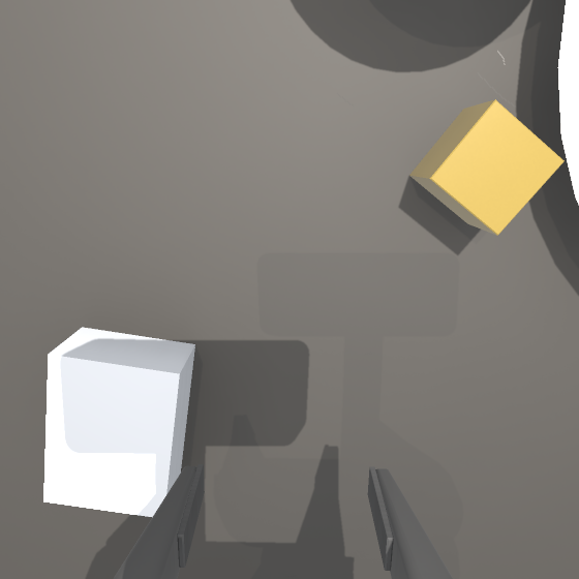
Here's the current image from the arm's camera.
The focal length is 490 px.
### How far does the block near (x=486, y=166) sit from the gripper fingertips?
approximately 4.4in

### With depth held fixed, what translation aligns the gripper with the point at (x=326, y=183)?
right by 0.6in and up by 3.2in

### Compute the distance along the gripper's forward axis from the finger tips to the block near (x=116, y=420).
approximately 1.3in

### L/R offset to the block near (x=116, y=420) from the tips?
left by 2.4in

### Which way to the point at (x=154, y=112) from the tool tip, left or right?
left

